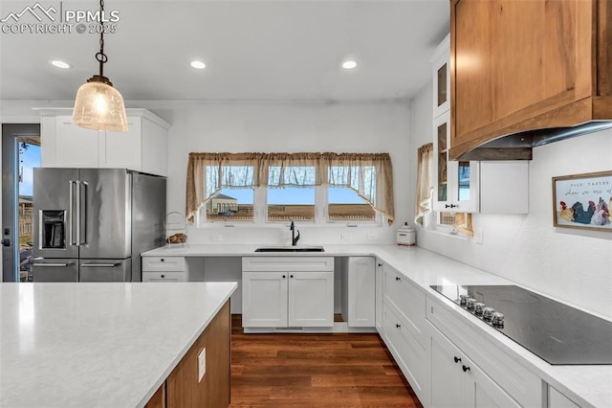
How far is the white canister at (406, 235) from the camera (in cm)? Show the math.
Endpoints: (406, 222), (406, 246)
Real size ≈ 27.6 cm
Size in the image = 246 - 222 = 24 px
Focal length ≈ 310 px
Distance = focal length * real size / size in the image = 310 * 27.6 / 24 = 356.5 cm
